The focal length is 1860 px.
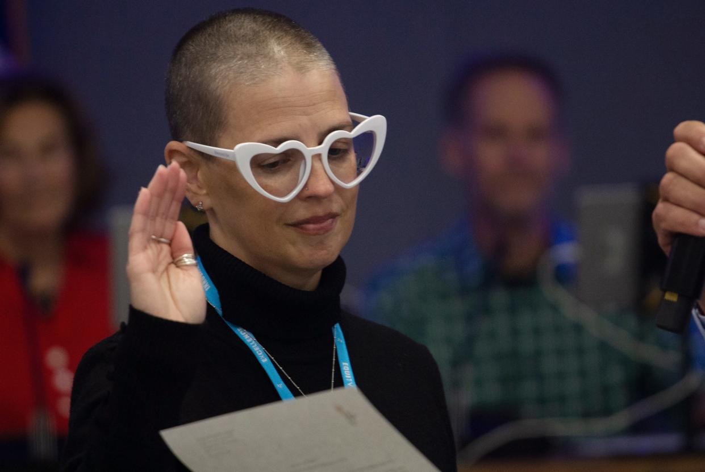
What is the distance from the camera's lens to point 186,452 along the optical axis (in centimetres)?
246

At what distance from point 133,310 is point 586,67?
7103 mm

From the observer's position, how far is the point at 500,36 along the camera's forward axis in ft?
30.5

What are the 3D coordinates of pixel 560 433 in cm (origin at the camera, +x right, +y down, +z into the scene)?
(104, 98, 927)

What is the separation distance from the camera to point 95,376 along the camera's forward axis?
2.84m

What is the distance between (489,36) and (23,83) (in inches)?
92.2

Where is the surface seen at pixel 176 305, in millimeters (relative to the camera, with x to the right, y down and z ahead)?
(-252, 100, 2668)

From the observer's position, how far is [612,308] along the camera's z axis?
28.8ft

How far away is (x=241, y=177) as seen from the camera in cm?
307

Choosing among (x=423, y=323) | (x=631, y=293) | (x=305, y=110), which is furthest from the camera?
(x=423, y=323)

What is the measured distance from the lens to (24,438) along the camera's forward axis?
8.02 meters

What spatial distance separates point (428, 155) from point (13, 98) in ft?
6.85

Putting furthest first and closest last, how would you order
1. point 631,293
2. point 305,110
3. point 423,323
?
1. point 423,323
2. point 631,293
3. point 305,110

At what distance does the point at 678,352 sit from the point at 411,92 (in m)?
1.83

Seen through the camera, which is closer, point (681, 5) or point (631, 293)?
point (631, 293)

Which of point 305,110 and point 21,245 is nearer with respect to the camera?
point 305,110

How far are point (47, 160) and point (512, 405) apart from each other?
256 centimetres

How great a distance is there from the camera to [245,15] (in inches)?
126

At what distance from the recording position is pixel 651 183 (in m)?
7.44

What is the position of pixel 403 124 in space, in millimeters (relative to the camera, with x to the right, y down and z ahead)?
(249, -547, 9156)

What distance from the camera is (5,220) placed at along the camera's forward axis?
8.56m

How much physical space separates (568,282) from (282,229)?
19.9 ft
